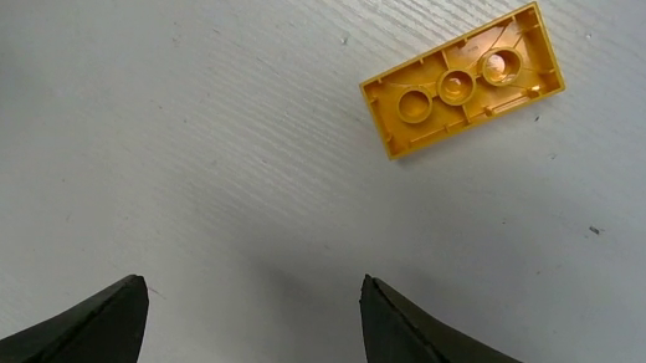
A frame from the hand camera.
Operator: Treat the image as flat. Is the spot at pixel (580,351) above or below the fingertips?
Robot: Below.
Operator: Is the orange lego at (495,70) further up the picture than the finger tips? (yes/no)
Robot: Yes.
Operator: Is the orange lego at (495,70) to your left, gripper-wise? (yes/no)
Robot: No.
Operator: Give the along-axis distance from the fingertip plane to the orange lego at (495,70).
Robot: About 74 millimeters.
